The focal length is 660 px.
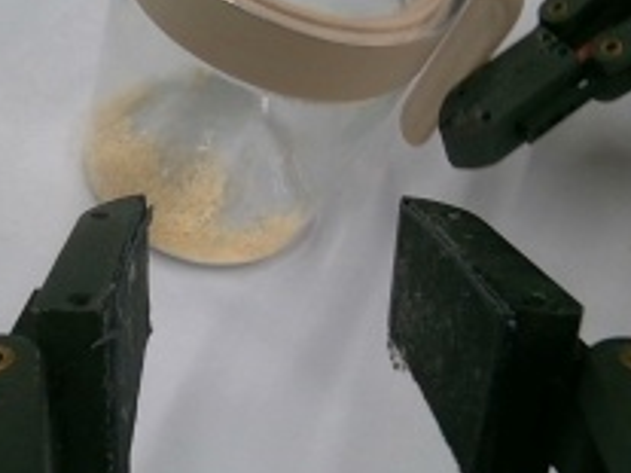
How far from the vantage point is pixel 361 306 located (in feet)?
0.710

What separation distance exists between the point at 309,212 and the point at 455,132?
0.048 m

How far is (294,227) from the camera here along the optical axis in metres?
0.209

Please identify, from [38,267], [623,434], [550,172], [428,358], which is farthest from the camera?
[550,172]

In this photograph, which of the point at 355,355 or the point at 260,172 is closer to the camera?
the point at 260,172

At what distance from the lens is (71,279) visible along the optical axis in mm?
78

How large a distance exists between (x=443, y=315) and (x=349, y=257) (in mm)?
133

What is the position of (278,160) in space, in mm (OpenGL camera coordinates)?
(-10, 20, -177)

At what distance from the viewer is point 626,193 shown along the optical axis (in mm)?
298

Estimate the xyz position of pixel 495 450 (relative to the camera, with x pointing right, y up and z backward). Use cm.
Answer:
(2.1, -2.5, -8.1)

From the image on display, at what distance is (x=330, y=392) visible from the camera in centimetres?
19.6

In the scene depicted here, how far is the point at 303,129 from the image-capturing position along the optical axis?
169 millimetres

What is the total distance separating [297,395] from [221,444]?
0.090 ft

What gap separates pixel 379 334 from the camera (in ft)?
0.700

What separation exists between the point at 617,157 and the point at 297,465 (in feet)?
0.686

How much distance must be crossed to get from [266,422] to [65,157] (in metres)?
0.102

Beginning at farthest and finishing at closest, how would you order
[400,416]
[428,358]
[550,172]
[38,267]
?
[550,172], [400,416], [38,267], [428,358]

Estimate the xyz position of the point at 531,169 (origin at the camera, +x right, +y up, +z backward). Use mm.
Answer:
(85, 27, -284)

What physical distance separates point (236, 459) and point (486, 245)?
0.109 m

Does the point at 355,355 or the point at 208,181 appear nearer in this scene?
the point at 208,181

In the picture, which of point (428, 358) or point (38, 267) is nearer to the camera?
point (428, 358)

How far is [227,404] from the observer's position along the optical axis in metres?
0.180

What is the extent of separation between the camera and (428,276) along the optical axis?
0.319 ft
